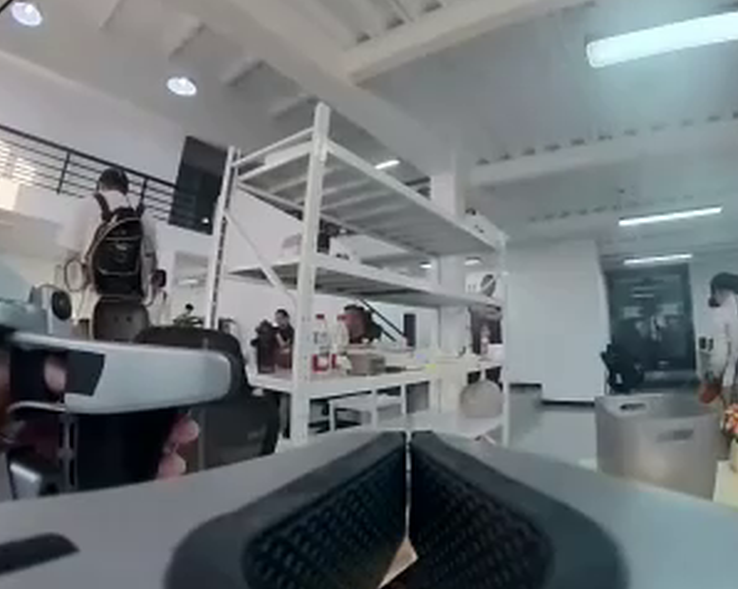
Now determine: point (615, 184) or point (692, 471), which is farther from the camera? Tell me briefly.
Between point (615, 184) and point (692, 471), the one lying at greater depth is point (615, 184).

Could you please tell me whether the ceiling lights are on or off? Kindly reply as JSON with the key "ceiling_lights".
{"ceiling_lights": "on"}

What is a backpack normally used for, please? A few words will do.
Carrying belongings on one's back

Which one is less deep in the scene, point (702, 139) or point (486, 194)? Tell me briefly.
Depth-wise, of point (702, 139) and point (486, 194), the nearer is point (702, 139).

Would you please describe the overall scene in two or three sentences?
This is a bright indoor space with white walls, a high ceiling and a tall white metal shelving unit in the middle. Several people are around the room, including one with a black backpack on the left and another in a light top at the right edge. The dark, textured jaws of a gripper fill the bottom of the view, and a large grey bin stands on the right.

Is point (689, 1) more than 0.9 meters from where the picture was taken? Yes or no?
yes

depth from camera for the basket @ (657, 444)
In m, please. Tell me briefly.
The distance between the lens and the basket @ (657, 444) is 0.66 meters.

